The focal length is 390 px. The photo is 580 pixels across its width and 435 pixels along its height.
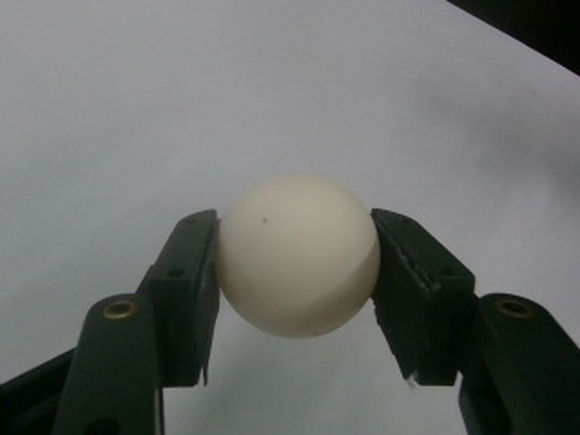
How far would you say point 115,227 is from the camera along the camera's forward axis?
0.173 meters

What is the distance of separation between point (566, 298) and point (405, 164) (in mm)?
119

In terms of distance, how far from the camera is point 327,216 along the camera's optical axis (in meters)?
0.077

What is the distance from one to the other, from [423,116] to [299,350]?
0.205 m

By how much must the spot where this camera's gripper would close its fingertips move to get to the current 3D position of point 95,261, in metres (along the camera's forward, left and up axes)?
(0.047, 0.083, -0.011)

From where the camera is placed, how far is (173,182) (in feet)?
0.644

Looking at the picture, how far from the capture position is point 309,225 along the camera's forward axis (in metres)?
0.075

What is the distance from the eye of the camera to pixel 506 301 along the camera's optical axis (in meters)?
0.065

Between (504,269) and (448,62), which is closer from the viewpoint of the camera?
(504,269)

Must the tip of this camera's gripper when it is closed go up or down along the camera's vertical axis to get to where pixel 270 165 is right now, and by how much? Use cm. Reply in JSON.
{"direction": "up", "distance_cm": 3.7}

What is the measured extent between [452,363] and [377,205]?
169mm

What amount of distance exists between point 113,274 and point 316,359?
0.094m

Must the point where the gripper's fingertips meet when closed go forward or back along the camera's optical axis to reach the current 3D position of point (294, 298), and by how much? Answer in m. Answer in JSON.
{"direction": "back", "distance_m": 0.040}

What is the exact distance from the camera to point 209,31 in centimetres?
27.9

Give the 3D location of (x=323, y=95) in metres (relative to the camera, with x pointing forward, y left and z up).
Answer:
(0.277, -0.023, 0.085)

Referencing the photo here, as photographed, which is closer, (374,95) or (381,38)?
(374,95)

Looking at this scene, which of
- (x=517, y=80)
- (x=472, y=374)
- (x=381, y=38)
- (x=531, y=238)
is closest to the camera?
(x=472, y=374)

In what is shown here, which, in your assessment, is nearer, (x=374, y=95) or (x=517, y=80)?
(x=374, y=95)

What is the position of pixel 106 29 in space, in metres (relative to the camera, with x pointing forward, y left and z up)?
(0.247, 0.120, 0.123)

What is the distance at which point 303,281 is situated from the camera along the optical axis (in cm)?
7.4

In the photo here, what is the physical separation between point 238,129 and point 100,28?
11.8 centimetres

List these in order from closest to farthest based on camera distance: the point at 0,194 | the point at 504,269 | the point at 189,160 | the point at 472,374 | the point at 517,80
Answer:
the point at 472,374 < the point at 0,194 < the point at 189,160 < the point at 504,269 < the point at 517,80

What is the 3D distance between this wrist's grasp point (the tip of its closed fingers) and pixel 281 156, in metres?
0.124

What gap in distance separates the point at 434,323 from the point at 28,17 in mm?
287

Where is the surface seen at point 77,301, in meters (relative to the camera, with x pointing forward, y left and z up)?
(0.150, 0.085, -0.034)

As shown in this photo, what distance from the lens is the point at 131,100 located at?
0.718ft

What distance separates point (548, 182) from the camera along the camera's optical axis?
0.980ft
